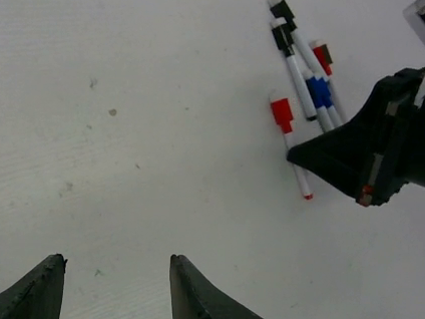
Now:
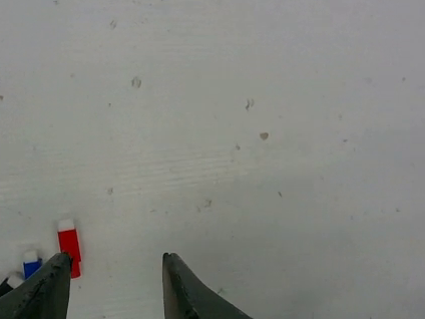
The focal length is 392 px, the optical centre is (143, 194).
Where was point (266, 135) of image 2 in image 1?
[114, 112]
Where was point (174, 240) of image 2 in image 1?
[40, 230]
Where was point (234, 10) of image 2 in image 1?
out of view
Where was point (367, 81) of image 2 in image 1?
[196, 53]
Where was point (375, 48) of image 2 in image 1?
[198, 23]
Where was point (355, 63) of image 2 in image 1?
[183, 37]
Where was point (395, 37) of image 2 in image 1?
[212, 13]
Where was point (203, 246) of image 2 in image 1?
[72, 230]
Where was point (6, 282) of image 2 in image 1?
out of view
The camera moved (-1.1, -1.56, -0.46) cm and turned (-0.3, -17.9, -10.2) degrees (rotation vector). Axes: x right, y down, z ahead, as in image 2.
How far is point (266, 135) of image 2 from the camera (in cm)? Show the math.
Match in image 1: (114, 112)
Lens distortion: small
Corrected for the turn = (114, 112) rotated by (0.3, 17.9, 10.2) degrees = (254, 114)
Shift in y = 114 - 135 = -21 px
Pixels from centre = 114 - 194 = -80 px
Depth = (focal length * move down - pixels from centre * move ahead) / shift = (392 * (-1.56) - (-80) * (-0.46)) / (-21) = (-611.52 - 36.8) / (-21) = -648.32 / (-21) = 30.9 cm
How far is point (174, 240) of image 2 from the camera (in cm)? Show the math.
Match in image 1: (40, 230)
Lens distortion: small
Corrected for the turn = (40, 230) rotated by (0.3, 17.9, 10.2) degrees = (160, 219)
Shift in y = 219 - 240 = -21 px
Pixels from centre = 219 - 194 = 25 px
Depth = (focal length * move down - pixels from centre * move ahead) / shift = (392 * (-1.56) - 25 * (-0.46)) / (-21) = (-611.52 - (-11.5)) / (-21) = -600.02 / (-21) = 28.6 cm
